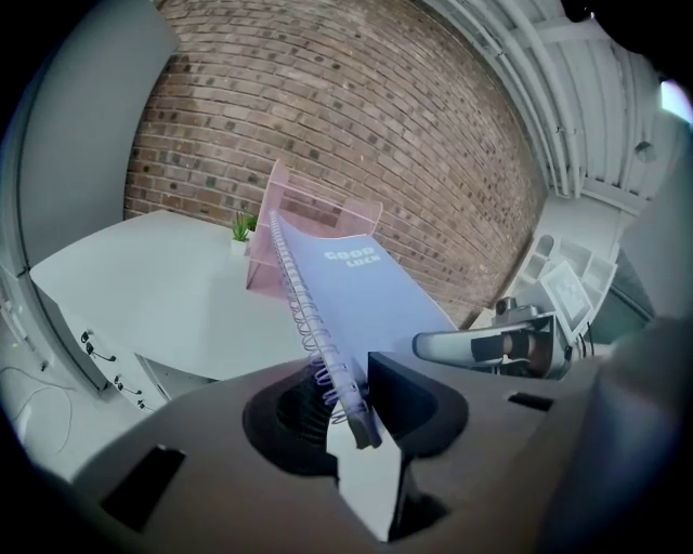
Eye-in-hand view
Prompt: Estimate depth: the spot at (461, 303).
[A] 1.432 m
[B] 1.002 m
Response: A

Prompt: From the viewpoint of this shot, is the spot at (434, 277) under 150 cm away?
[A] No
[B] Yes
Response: B

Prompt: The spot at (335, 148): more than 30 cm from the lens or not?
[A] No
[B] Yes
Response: B

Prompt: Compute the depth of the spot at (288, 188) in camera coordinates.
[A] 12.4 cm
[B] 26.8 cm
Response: B

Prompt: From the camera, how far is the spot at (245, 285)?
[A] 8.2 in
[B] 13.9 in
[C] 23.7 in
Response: B

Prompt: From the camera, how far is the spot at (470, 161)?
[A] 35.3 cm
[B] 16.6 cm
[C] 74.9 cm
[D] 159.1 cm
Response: C

